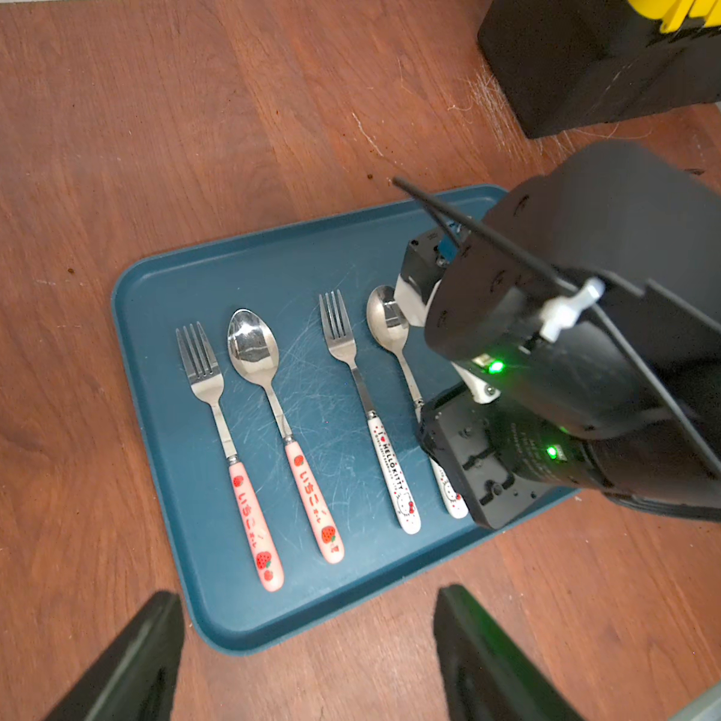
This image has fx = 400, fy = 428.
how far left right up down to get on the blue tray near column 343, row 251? Right 2.6 centimeters, then up 1.4 centimeters.
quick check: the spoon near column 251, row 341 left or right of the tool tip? Left.
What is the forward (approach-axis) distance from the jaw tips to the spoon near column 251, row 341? 21.2 centimeters.
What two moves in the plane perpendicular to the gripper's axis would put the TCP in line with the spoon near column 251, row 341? Left 4.6 centimeters, then down 3.0 centimeters.
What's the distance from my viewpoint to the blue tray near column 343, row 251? 35.3 centimeters.
